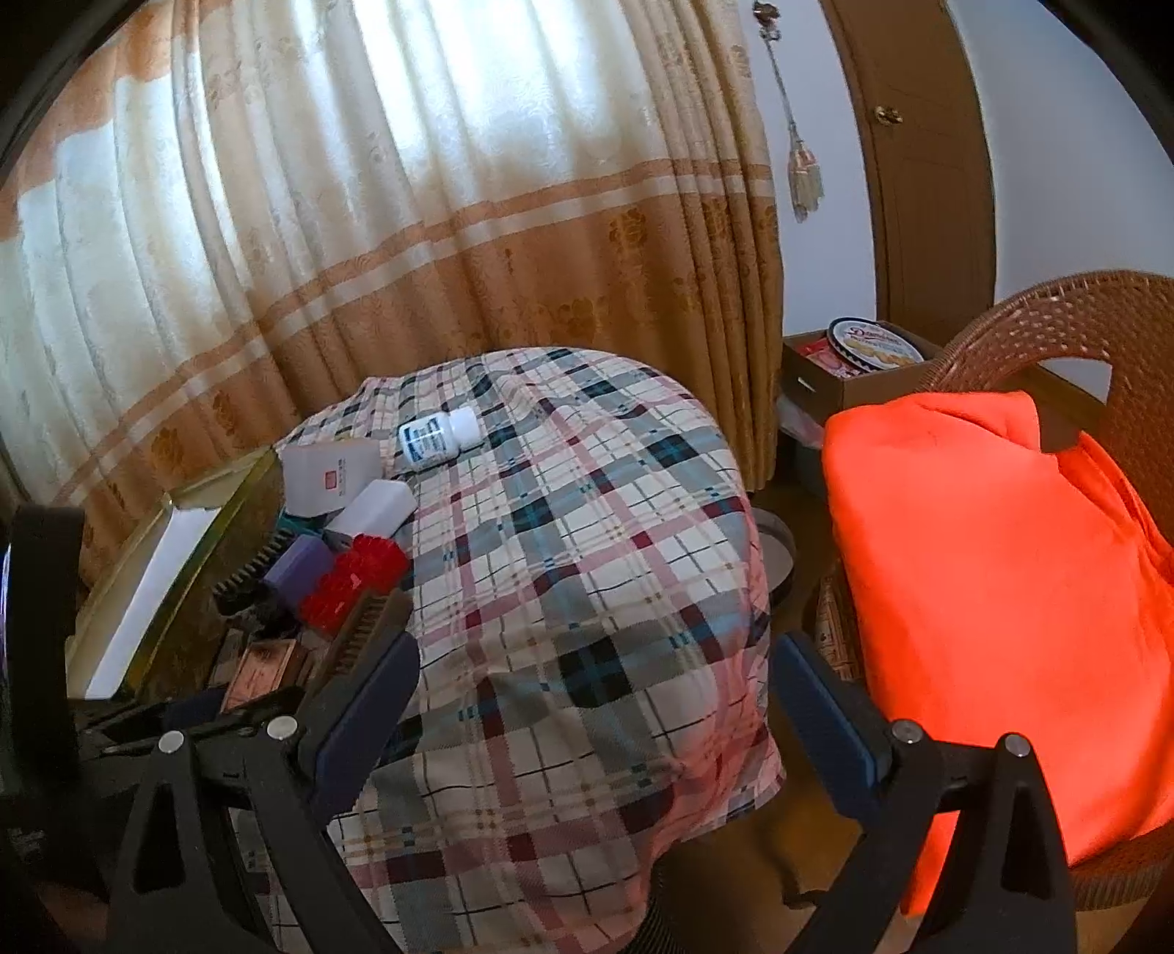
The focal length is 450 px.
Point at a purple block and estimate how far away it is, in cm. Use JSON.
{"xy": [307, 561], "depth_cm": 20.3}
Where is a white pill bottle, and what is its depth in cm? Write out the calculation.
Pixel: (434, 439)
Opposite edges: (402, 450), (480, 424)
Span in pixels = sqrt((480 - 402)^2 + (450 - 424)^2) = 82 px
Actual span: about 5.7 cm
Distance = focal length * actual span / span in pixels = 450 * 5.7 / 82 = 31.3 cm
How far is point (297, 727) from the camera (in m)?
0.064
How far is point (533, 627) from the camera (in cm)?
17.0
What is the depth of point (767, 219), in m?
0.657
